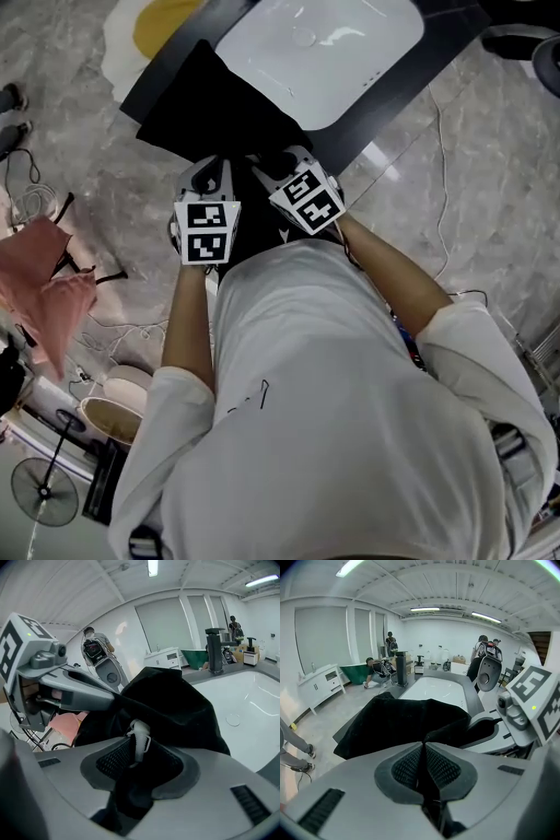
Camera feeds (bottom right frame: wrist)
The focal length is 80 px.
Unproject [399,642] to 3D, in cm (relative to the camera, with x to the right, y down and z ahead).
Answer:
(-109.9, -305.4, 382.0)

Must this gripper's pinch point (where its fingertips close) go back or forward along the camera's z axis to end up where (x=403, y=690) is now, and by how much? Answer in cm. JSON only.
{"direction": "forward", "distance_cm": 31.0}

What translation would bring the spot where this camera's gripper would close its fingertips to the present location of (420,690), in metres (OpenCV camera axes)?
(-0.007, -0.105, 0.348)

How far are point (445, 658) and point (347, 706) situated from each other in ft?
14.026

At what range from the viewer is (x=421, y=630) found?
11.600ft

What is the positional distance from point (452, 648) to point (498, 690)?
2.829m

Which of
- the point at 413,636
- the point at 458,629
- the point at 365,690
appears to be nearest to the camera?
the point at 365,690

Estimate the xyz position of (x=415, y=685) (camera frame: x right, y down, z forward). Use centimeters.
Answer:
(-2.8, -8.7, 49.3)

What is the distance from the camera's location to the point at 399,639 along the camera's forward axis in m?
3.766

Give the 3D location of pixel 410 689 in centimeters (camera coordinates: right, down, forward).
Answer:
(-5.2, -5.8, 44.4)

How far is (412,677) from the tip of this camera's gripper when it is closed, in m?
0.519

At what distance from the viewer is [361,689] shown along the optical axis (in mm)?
1931

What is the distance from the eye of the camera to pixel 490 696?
6.247 ft

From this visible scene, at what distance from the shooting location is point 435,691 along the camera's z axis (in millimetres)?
462

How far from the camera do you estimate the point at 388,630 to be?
2984 millimetres

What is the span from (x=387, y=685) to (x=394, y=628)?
10.920ft

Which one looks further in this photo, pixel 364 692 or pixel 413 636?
pixel 413 636

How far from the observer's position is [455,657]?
133.75 inches

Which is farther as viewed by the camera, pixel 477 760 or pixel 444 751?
pixel 444 751

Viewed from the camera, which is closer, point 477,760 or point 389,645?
point 477,760

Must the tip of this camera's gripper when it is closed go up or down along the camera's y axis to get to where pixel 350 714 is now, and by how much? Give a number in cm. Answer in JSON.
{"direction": "down", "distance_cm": 20.1}

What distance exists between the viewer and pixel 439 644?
3.684 meters

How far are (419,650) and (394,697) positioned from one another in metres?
4.593

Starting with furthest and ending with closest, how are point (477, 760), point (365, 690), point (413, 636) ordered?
point (413, 636) > point (365, 690) > point (477, 760)

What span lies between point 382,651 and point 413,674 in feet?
12.365

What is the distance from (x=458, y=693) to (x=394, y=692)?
355 millimetres

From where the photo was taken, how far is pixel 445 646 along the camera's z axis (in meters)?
3.625
